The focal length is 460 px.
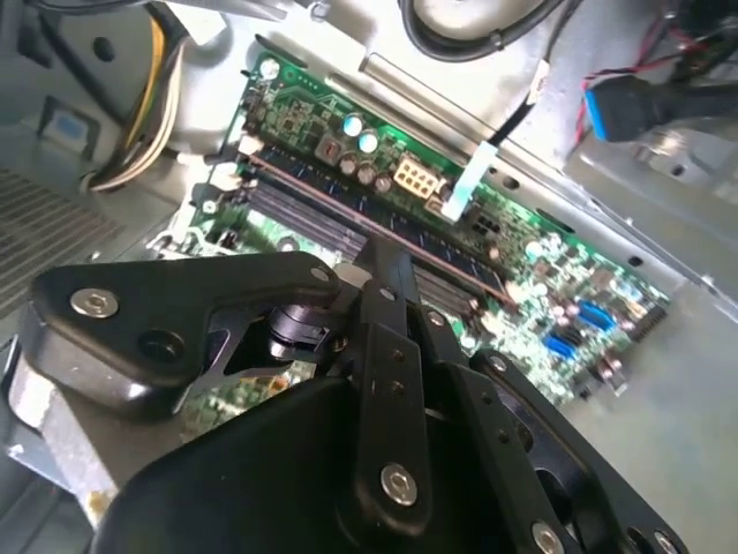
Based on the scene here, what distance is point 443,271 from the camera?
0.783 ft

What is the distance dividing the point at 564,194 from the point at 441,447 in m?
0.19

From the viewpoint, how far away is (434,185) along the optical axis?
0.21m

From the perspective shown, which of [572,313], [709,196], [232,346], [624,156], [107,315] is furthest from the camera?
[572,313]

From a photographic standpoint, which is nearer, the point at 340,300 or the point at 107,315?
the point at 107,315

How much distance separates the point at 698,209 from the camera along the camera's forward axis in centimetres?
13.6

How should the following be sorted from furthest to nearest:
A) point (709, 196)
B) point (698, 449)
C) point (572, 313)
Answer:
1. point (572, 313)
2. point (698, 449)
3. point (709, 196)

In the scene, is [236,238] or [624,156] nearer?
[624,156]

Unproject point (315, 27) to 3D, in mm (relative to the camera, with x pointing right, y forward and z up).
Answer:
(-23, 194, 107)

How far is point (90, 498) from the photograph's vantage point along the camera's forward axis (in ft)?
0.20

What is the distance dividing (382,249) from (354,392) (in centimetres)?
7.4

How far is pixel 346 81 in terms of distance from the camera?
20.6cm

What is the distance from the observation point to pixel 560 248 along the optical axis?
0.23m

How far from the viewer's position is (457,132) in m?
0.22

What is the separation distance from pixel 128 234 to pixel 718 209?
0.710 feet

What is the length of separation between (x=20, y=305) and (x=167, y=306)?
0.10 metres

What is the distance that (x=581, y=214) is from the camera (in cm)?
23.5

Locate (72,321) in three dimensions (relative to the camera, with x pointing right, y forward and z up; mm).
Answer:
(-42, 65, -6)

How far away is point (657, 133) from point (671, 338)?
13.2 cm

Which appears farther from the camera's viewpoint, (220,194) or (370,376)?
(220,194)

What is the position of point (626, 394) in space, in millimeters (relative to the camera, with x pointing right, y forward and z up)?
(142, 248, -65)

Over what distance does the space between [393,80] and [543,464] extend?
17.5 centimetres

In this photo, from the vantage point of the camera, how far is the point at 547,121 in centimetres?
21.9
